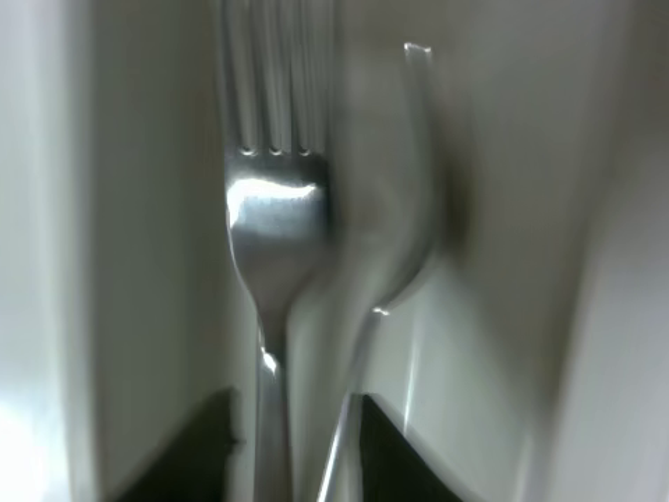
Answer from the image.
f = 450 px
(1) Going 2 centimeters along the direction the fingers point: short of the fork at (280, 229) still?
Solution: Yes
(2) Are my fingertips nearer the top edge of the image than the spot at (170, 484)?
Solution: Yes
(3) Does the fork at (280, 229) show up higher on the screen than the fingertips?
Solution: Yes
